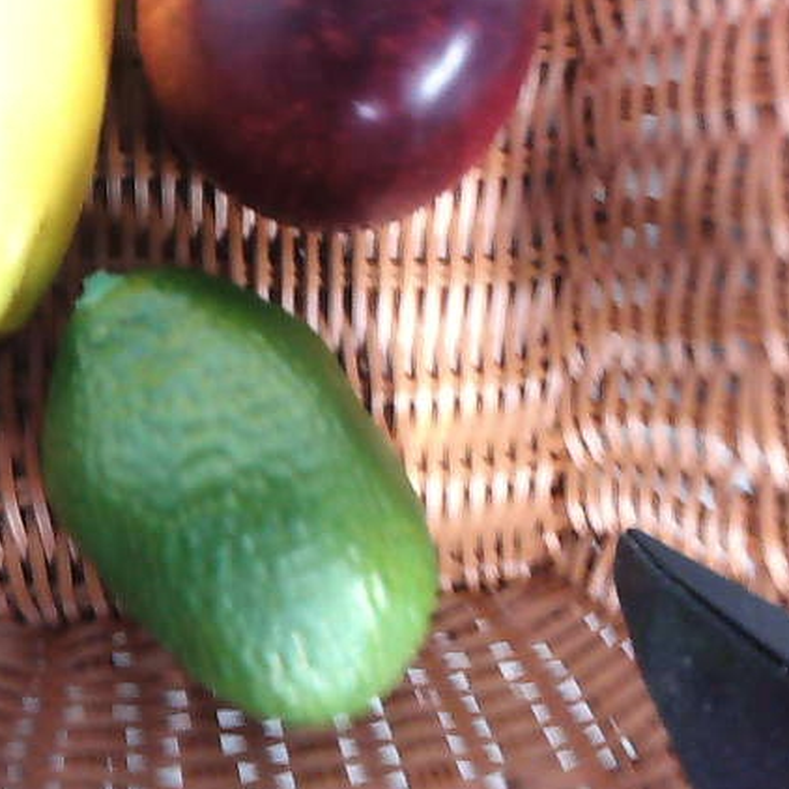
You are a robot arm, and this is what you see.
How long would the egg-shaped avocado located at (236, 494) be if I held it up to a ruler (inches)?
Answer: 3.4 in.
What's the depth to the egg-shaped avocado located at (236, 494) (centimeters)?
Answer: 12.9 cm.
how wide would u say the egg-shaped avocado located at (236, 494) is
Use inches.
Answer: 2.1 in.
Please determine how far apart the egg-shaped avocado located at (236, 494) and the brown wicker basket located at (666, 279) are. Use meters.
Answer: 0.097 m.
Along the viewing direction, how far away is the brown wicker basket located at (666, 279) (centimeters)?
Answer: 16.7 cm.
